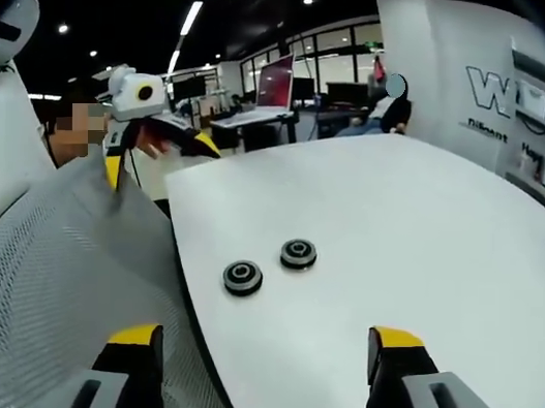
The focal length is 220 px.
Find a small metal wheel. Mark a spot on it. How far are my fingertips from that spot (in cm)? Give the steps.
Where the fingertips would meet: at (272, 319), depth ≈ 12.5 cm
Small metal wheel: at (244, 278), depth ≈ 22.5 cm
Ahead = object depth - fingertip depth = 22.5 - 12.5 = 10.0 cm
Right of the fingertips ≈ -2.7 cm
Down from the fingertips ≈ 0.0 cm
Total distance = sqrt(ahead^2 + right^2 + down^2) = sqrt(10.0^2 + (-2.7)^2 + 0.0^2) = 10.4 cm
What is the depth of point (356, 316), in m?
0.189
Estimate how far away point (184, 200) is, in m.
0.426
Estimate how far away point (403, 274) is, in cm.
22.2
